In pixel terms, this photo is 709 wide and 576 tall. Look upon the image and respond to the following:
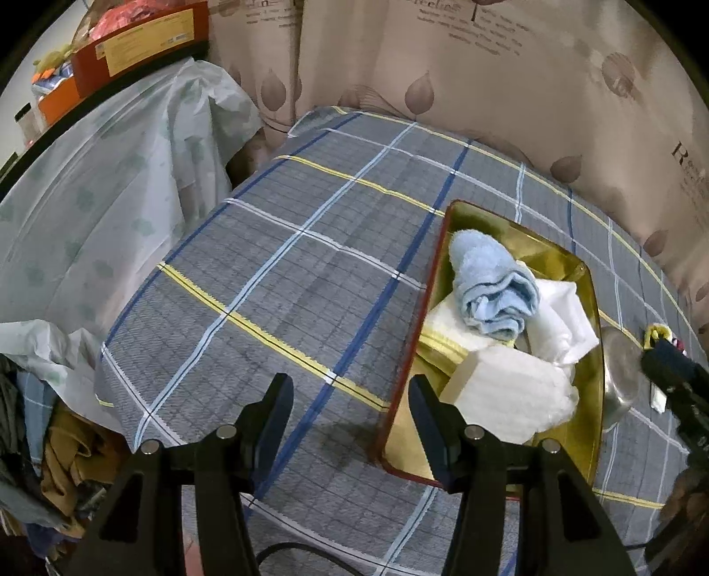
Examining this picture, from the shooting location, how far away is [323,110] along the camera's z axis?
0.42 m

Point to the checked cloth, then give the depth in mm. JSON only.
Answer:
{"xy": [283, 265], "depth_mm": 239}

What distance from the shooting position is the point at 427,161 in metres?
0.34

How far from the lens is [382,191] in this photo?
30.2 cm

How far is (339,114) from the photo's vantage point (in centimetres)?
41.8

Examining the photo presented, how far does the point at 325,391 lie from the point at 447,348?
0.301 ft

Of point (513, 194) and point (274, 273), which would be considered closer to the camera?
point (274, 273)

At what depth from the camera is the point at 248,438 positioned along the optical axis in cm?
7.3

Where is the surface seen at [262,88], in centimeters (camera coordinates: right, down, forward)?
(-16.2, -40.2, 36.6)

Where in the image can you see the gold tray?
[596, 426]

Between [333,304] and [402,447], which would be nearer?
[402,447]

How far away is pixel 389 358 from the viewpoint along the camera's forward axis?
0.664ft

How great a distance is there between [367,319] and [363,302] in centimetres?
1.6

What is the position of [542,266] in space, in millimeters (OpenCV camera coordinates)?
(215, -43, 245)

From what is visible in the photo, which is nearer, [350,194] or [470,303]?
[470,303]

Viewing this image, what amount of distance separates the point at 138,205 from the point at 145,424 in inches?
22.00

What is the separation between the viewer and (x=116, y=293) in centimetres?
48.7

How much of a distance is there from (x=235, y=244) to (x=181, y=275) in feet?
0.21

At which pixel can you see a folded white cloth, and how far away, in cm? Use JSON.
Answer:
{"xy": [563, 323], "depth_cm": 15.7}

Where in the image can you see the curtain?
(487, 88)

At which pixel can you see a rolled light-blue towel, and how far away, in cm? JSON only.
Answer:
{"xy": [492, 288], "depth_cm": 16.5}

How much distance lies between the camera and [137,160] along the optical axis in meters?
0.41
